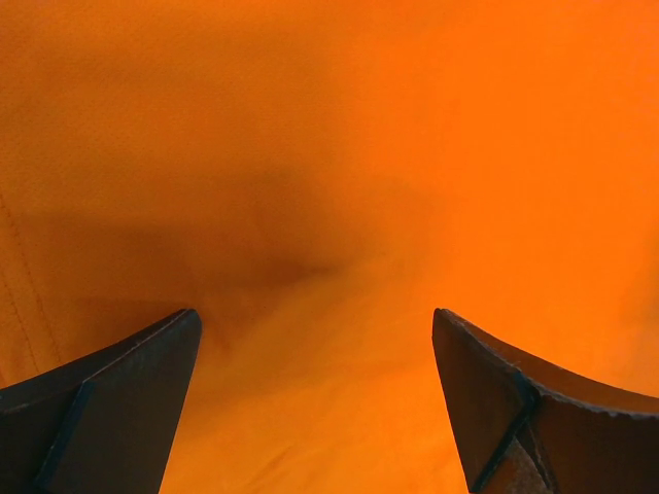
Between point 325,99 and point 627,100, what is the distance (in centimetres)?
18.1

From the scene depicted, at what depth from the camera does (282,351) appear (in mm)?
171

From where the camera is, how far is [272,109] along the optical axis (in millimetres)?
135

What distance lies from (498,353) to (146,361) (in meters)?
0.090

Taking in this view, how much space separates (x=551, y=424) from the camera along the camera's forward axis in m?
0.068

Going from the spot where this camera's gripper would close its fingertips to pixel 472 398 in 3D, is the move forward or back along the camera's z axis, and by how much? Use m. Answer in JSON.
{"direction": "back", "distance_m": 0.042}

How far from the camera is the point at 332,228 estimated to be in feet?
0.530

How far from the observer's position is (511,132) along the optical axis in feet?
0.612

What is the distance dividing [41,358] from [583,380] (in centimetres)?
15.7

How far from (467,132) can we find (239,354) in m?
0.136

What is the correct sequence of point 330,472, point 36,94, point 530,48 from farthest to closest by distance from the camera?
point 330,472 > point 530,48 > point 36,94

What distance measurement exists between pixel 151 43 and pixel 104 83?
1.8cm

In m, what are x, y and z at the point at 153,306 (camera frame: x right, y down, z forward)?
(-0.065, 0.020, 0.141)

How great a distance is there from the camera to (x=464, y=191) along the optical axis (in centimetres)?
18.6

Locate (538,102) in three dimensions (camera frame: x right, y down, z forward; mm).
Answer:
(95, -70, 187)

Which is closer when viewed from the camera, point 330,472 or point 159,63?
point 159,63

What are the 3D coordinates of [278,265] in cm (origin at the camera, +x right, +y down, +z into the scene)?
(-2.2, 0.6, 15.7)

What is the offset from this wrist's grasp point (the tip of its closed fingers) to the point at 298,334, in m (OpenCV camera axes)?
(-0.008, 0.012, 0.023)

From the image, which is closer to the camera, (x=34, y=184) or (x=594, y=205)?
(x=34, y=184)

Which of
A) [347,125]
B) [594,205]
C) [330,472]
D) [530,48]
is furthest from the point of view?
[594,205]

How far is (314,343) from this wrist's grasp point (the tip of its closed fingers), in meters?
0.032

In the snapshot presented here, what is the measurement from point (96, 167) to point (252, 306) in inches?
2.86

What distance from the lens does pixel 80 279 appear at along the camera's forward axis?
128mm

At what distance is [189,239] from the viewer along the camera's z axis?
0.455 ft

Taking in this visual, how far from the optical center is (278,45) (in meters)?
0.129

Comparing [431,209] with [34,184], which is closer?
[34,184]

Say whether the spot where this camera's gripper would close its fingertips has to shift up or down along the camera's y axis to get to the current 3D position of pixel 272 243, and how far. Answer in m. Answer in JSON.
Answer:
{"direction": "up", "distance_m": 0.027}
